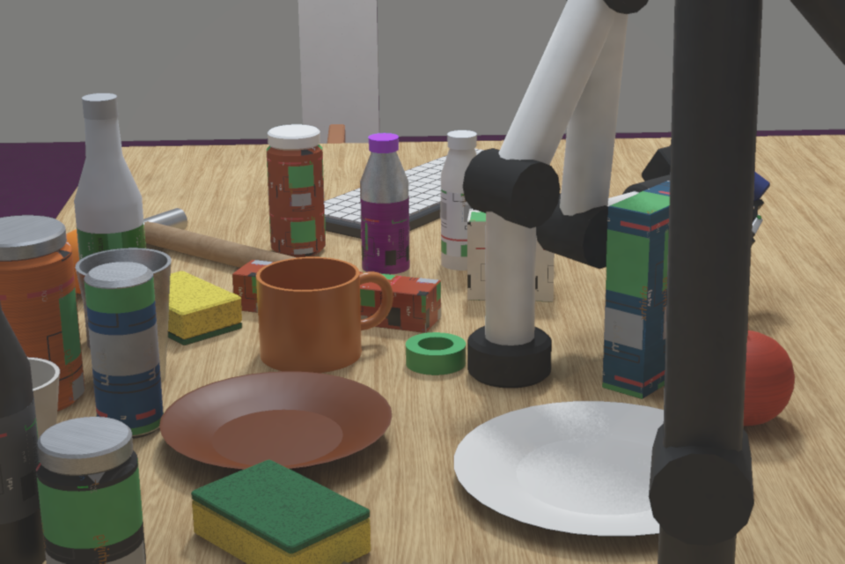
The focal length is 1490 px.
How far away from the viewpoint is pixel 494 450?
1.138m

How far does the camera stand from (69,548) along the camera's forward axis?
0.954 m

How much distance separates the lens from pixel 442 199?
155.1cm

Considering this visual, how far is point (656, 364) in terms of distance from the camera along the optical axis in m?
1.255

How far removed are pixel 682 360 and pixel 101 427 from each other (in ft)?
1.280

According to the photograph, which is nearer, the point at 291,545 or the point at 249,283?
the point at 291,545

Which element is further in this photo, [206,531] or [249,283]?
[249,283]

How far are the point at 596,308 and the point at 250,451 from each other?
437mm

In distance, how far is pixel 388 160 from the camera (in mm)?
1477

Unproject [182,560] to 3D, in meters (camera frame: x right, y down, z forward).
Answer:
(-0.163, 0.189, 1.009)

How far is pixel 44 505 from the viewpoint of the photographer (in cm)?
95.5

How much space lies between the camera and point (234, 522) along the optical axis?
0.999 meters

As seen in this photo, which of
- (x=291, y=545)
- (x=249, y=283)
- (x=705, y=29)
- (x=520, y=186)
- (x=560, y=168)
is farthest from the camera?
(x=560, y=168)

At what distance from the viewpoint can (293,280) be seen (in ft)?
4.493

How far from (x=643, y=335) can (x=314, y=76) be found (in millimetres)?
2420

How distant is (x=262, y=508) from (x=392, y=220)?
1.746 ft

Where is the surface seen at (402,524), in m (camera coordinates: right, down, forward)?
(-0.014, 0.172, 1.053)
